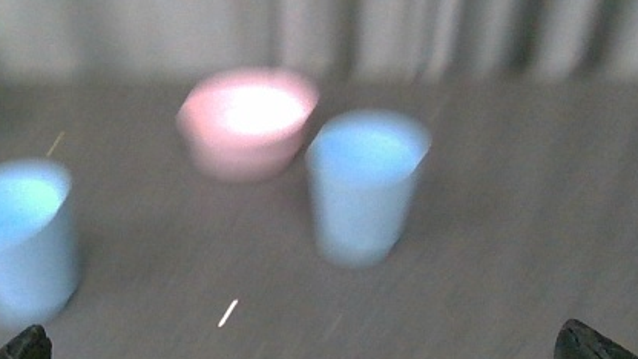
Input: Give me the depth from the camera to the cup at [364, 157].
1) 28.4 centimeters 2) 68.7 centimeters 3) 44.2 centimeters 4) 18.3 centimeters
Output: 3)
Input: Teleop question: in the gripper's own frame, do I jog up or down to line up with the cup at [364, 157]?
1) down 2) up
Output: 1)
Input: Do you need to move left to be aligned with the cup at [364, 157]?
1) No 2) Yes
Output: 1)
